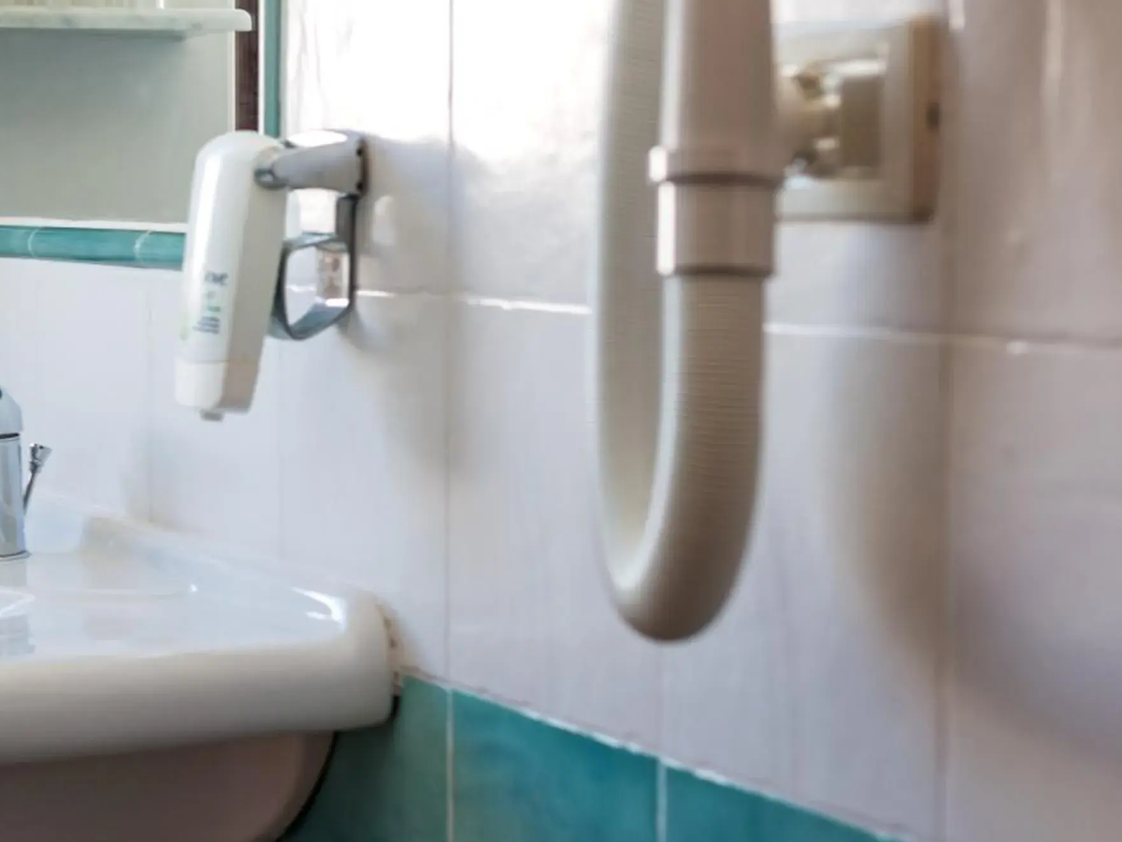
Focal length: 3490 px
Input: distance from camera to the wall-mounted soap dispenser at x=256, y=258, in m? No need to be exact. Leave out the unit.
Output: 1.94
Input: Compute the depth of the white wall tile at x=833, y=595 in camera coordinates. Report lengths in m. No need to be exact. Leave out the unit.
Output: 1.62
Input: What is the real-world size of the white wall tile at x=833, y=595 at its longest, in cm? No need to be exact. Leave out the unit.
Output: 22
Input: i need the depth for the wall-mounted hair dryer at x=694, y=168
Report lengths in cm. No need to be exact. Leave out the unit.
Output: 149
